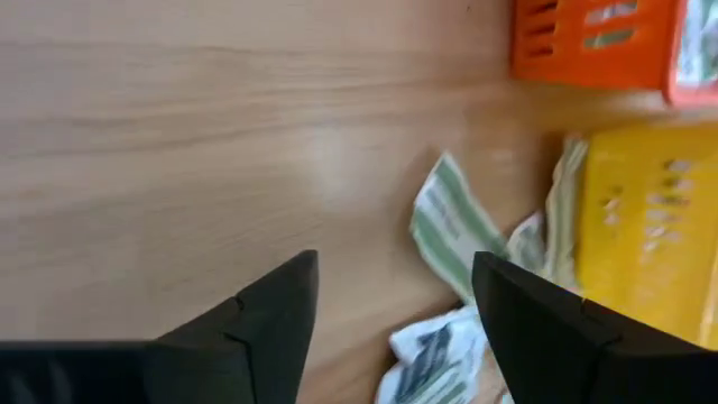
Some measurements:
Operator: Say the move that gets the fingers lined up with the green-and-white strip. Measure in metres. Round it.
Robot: Right by 0.02 m, up by 0.00 m
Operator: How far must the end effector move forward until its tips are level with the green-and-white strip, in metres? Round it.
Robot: 0.03 m
